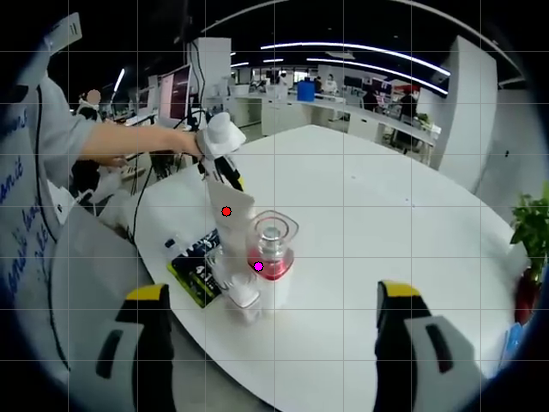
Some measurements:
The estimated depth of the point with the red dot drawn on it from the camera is 16.2 cm.
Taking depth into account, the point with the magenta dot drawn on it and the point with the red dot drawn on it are 5.8 cm apart.
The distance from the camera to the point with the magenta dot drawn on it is 15.4 cm.
